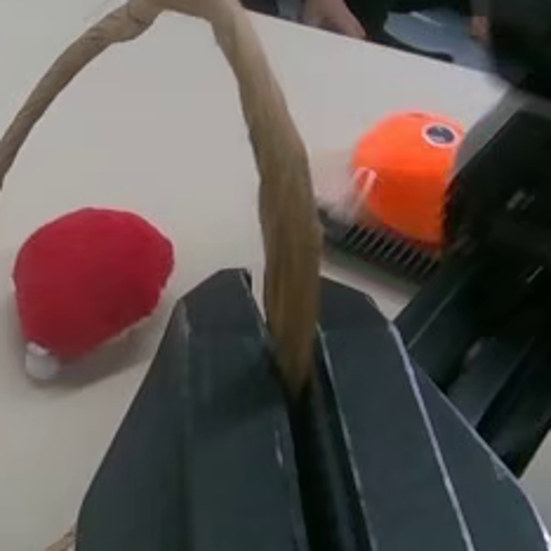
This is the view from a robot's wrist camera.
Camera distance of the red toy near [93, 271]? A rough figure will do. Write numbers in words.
thirty-six centimetres
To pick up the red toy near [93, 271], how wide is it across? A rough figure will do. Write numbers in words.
seven centimetres
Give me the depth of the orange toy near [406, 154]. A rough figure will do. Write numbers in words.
forty-five centimetres
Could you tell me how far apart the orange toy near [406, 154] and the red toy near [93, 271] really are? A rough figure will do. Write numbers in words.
eighteen centimetres
